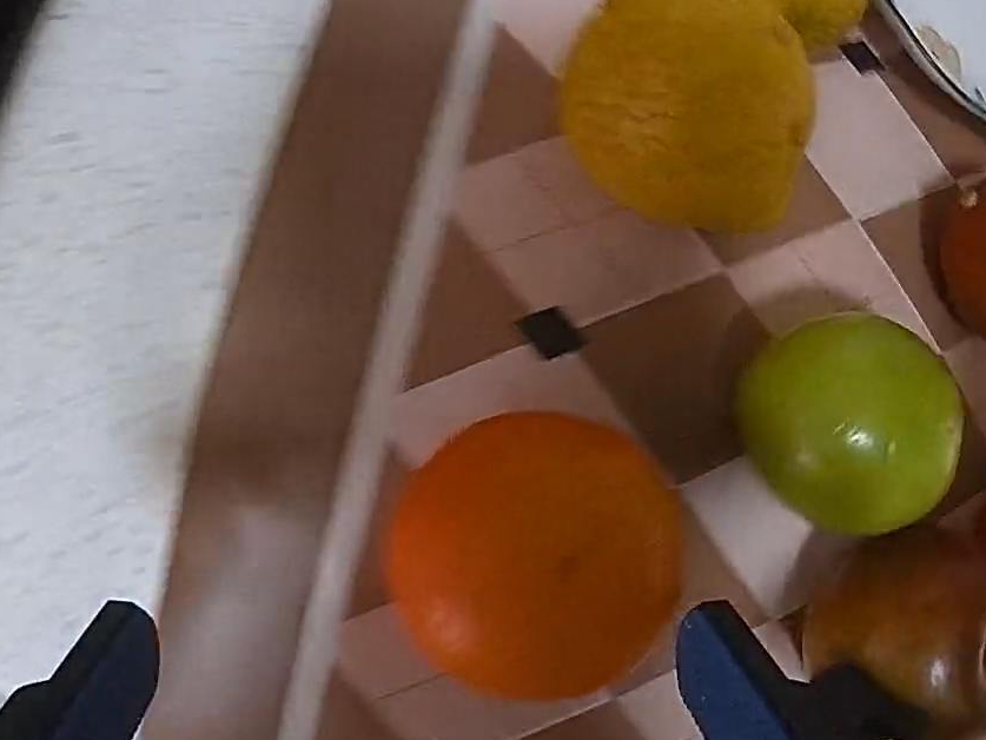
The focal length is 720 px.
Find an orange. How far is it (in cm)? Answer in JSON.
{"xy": [536, 543], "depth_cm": 13.2}
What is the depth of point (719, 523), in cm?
15.9
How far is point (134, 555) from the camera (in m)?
0.16
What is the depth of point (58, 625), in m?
0.15
